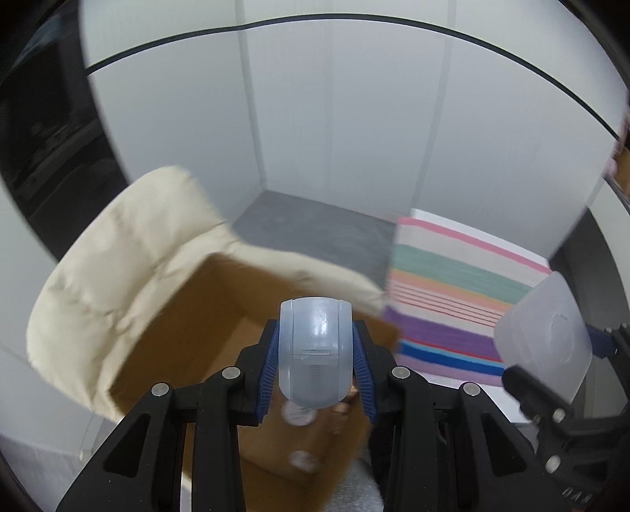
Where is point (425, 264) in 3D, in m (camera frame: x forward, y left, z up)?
(0.541, -0.271, 0.008)

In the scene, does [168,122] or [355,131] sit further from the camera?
[355,131]

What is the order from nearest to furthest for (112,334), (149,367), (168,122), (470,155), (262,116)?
1. (149,367)
2. (112,334)
3. (168,122)
4. (470,155)
5. (262,116)

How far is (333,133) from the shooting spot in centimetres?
100.6

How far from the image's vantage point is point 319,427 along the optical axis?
14.59 inches

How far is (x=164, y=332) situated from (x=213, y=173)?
92.0cm

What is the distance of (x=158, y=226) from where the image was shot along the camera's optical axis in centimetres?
39.6

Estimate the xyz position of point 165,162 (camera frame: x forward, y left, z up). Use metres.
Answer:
(0.731, 0.559, 0.395)

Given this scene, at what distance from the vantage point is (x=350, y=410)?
0.36m

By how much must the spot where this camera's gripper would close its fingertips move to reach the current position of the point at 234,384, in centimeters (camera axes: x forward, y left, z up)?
(-6.0, 2.6, -0.4)

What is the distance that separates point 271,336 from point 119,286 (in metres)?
0.42

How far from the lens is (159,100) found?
56.9 cm

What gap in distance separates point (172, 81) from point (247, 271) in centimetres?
83.2

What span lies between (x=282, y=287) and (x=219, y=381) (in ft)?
0.83

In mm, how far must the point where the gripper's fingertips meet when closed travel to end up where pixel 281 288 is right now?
202

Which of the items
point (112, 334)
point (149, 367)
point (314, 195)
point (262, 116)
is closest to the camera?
point (149, 367)

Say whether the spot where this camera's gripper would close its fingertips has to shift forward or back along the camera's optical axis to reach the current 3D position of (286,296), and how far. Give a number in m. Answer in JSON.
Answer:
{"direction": "forward", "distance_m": 0.207}

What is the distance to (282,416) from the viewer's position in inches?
15.08

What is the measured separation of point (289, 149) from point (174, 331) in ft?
3.67

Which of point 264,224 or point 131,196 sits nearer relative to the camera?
point 131,196

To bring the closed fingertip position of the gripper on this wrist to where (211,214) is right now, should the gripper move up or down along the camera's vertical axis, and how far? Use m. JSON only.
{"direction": "up", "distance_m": 0.146}

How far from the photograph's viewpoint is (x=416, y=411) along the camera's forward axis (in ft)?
0.18

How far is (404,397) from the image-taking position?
0.06 m

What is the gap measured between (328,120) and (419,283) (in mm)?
852

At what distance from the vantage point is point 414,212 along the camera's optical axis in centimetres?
65.3

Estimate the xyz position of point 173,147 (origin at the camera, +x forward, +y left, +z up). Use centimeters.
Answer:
(72.9, 53.7, 45.9)

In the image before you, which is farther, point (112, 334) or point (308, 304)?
point (112, 334)
